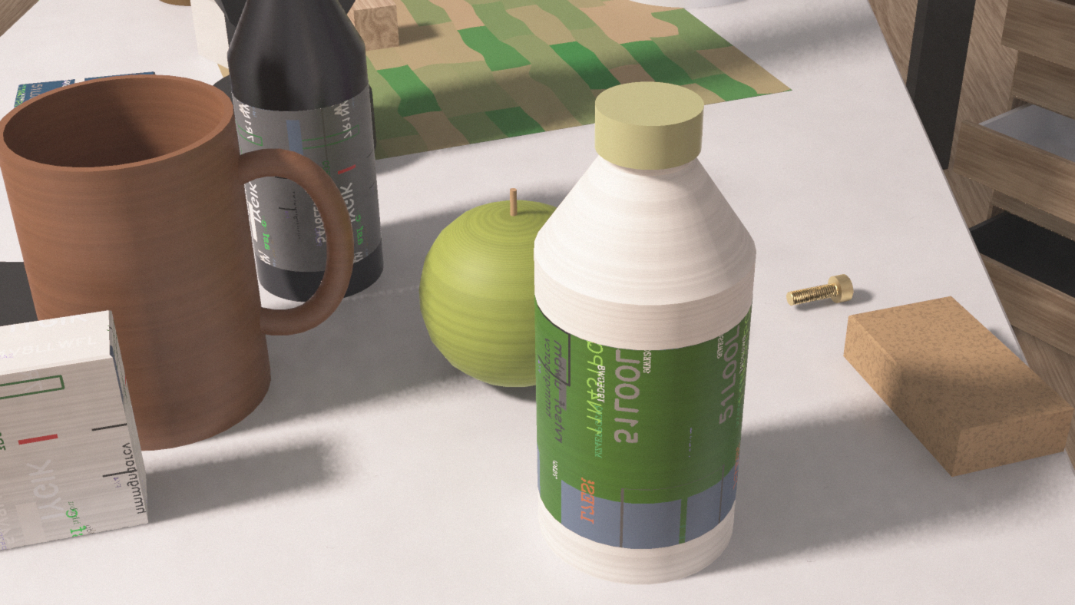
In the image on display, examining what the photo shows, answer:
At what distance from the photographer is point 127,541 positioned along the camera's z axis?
0.447m

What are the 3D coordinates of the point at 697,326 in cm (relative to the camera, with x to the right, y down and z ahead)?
(4.5, 0.7, 37.8)

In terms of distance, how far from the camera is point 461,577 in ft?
1.412

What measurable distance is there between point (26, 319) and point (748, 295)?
309 mm

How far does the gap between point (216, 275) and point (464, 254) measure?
0.086m

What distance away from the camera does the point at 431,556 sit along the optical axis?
1.440 ft

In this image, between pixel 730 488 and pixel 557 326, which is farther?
pixel 730 488

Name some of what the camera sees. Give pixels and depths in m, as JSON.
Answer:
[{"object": "mug", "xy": [161, 240], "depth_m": 0.447}, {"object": "box", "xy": [957, 385], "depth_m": 0.480}]

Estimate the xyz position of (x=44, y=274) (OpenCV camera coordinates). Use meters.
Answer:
(-0.165, -0.009, 0.456)

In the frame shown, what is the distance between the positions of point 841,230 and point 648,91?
0.260 meters

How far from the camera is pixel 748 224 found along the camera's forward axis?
0.623 meters

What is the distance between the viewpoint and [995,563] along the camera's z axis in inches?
17.05

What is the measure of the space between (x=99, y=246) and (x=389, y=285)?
16.1 centimetres

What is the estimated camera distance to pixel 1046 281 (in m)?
2.080

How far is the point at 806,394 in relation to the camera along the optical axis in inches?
20.13

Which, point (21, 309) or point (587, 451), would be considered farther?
point (21, 309)

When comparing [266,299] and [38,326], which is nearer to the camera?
[38,326]

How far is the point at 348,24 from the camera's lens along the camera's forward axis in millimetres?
533
